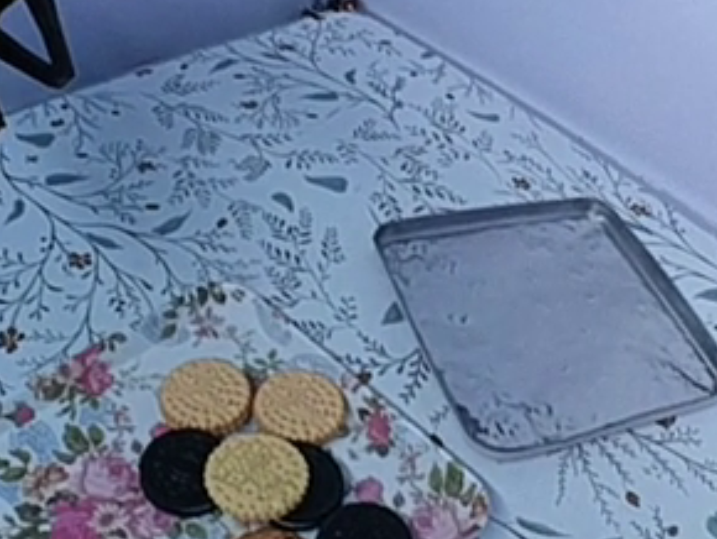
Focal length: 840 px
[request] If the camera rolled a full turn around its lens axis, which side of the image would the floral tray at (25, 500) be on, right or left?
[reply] Left.
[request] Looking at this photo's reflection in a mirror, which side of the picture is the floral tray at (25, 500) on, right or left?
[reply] Right.
